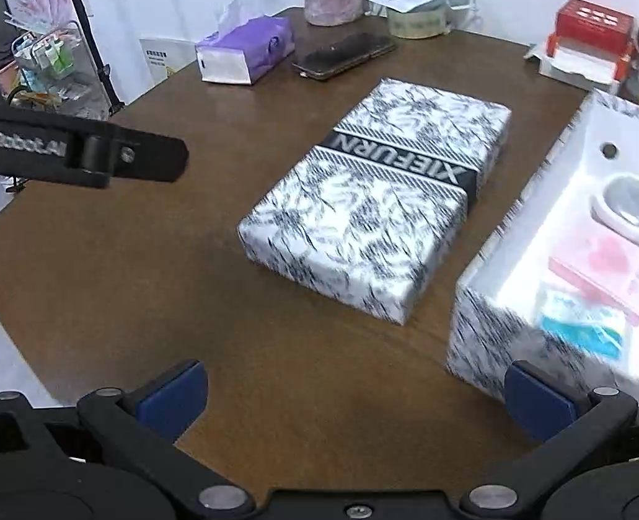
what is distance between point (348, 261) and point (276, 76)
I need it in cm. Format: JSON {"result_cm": 46.4}
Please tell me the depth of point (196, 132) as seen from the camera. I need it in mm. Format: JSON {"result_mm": 640}
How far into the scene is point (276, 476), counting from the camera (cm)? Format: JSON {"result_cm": 29.7}
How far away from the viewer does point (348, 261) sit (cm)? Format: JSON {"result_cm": 36.2}
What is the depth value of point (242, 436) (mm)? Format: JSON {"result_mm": 324}
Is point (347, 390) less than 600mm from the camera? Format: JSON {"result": true}
